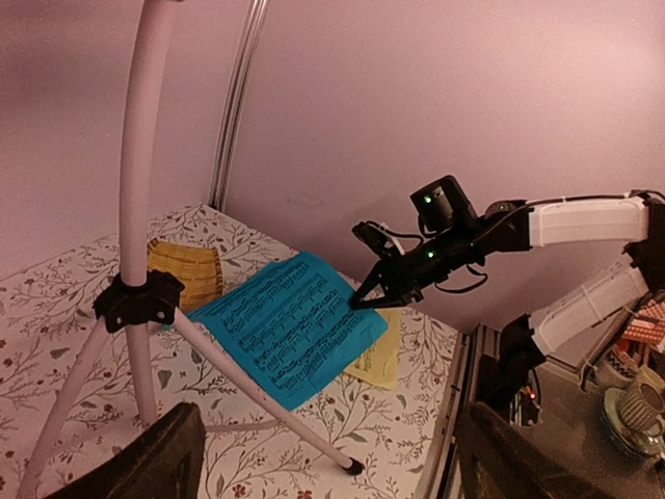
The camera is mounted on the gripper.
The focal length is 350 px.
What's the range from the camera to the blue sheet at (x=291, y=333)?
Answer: ~47.7 cm
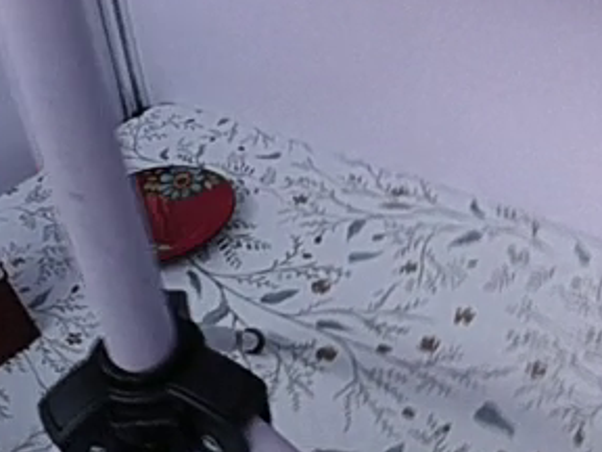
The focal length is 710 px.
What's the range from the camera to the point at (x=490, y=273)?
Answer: ~55.9 cm
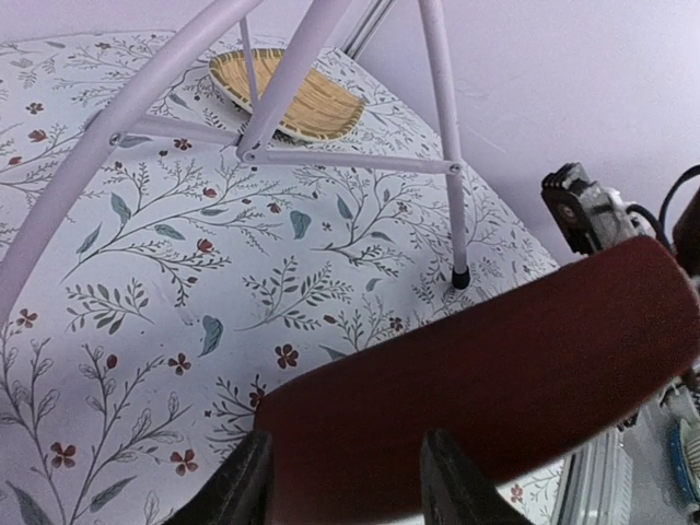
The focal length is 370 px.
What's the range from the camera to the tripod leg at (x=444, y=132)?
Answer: ~23.9 cm
